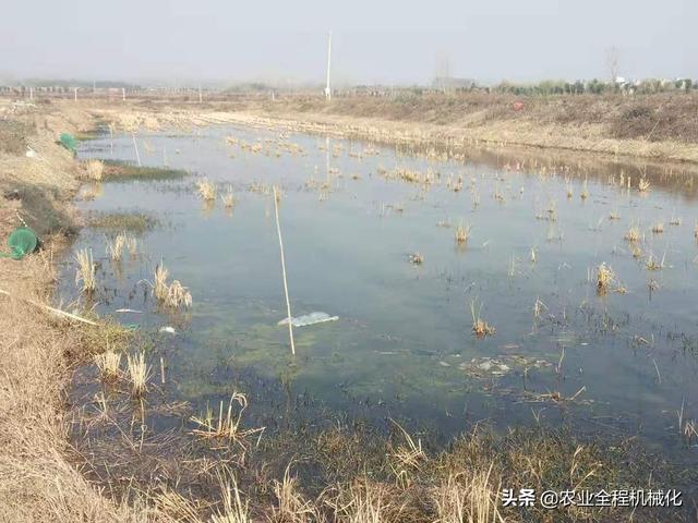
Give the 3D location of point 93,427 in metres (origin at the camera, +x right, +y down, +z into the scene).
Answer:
(-2.77, 1.80, 6.73)

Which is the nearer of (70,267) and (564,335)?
(564,335)

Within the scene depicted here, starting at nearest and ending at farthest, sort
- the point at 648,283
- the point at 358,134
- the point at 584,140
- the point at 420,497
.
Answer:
the point at 420,497, the point at 648,283, the point at 584,140, the point at 358,134

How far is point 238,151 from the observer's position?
34.3m

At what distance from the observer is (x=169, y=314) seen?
33.6 ft

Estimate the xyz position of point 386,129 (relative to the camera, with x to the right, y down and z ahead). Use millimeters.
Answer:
(3162, -11135, 52312)

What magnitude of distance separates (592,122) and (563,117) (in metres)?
2.83

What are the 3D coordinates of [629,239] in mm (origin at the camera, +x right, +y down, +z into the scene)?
(6865, -547, 15219)

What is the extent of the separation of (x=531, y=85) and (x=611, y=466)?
65.4 metres

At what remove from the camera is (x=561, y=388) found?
25.6ft

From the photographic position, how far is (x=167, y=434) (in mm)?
6648

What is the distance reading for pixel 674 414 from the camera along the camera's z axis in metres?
7.18

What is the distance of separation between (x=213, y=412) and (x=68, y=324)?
319 centimetres

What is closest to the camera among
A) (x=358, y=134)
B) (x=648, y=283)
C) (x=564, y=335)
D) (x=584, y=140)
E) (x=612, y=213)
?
(x=564, y=335)

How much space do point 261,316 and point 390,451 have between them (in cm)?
453

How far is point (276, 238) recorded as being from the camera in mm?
15672

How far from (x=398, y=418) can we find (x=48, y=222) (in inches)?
448

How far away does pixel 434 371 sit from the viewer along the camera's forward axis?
8.33 m

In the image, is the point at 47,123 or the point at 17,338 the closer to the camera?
the point at 17,338

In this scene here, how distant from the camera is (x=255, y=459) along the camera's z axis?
6.23 meters

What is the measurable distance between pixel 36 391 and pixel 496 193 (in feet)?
56.9

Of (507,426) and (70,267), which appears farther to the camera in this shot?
(70,267)

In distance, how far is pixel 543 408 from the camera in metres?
7.29
